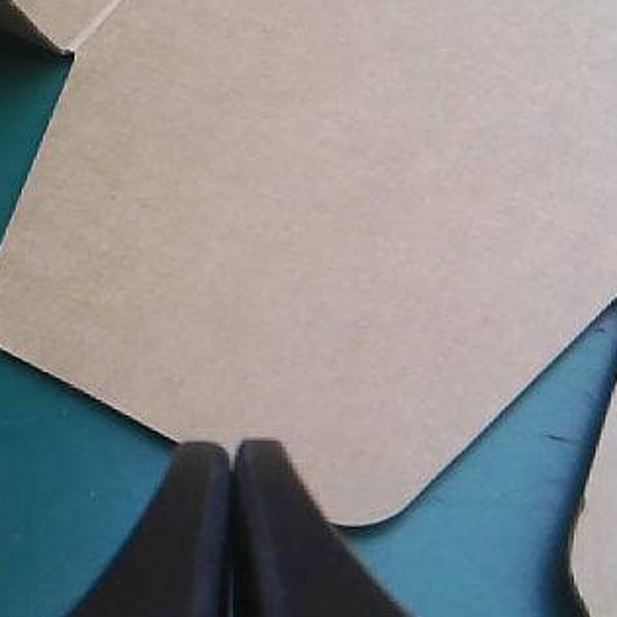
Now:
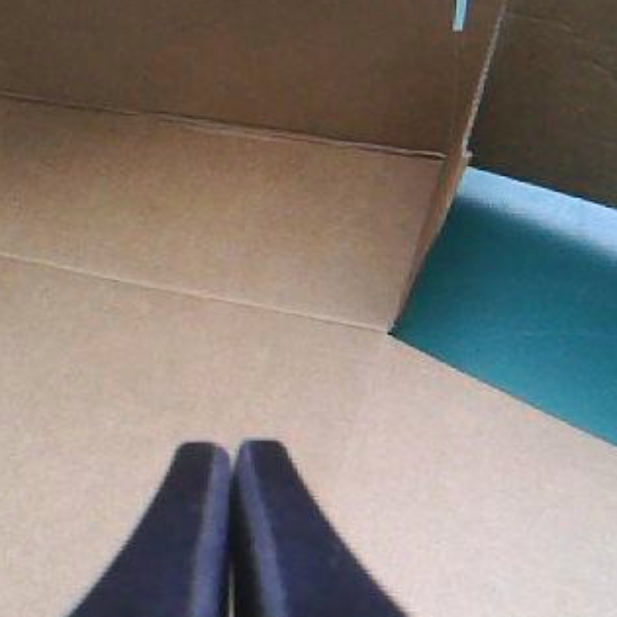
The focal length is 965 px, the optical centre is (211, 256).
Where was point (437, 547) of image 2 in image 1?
[484, 266]
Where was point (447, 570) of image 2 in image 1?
[492, 291]
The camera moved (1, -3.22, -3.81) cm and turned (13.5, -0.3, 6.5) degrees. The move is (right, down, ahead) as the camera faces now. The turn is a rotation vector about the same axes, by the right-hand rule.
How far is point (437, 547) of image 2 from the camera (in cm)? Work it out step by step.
Same point in image 1: (484, 266)
Lens distortion: small
With the camera's turn undone = (484, 266) rotated by (-13.5, 0.3, -6.5) degrees = (509, 465)
Parallax in y = 465 - 547 = -82 px
Pixels from centre = 465 - 256 = 209 px
Depth = (focal length * move down - pixels from centre * move ahead) / parallax = (965 * (-3.22) - 209 * (-3.81)) / (-82) = (-3107.3 - (-796.29)) / (-82) = -2311.01 / (-82) = 28.2 cm
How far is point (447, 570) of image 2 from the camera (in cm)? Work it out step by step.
Same point in image 1: (492, 291)
Lens distortion: small
With the camera's turn undone = (492, 291) rotated by (-13.5, 0.3, -6.5) degrees = (522, 491)
Parallax in y = 491 - 570 = -79 px
Pixels from centre = 491 - 256 = 235 px
Depth = (focal length * move down - pixels from centre * move ahead) / parallax = (965 * (-3.22) - 235 * (-3.81)) / (-79) = (-3107.3 - (-895.35)) / (-79) = -2211.95 / (-79) = 28.0 cm
